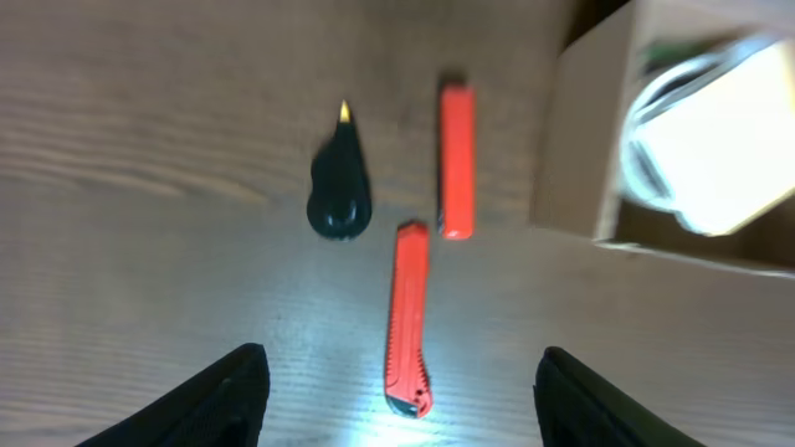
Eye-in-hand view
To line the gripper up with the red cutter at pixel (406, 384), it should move 0 in to the right and 7 in down.
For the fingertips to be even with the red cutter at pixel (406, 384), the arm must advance 6 in.
